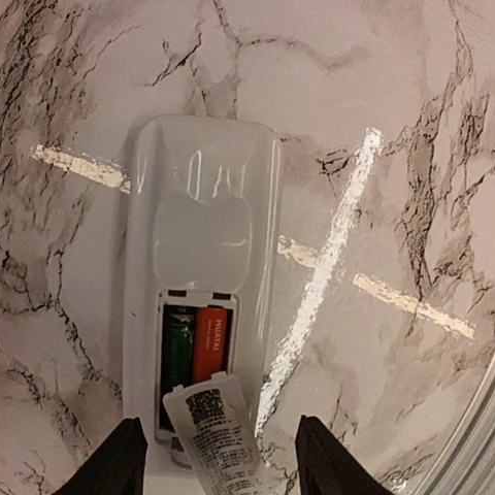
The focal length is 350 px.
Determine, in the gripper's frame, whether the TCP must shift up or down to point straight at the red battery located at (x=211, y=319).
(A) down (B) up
B

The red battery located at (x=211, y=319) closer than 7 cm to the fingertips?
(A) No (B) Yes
B

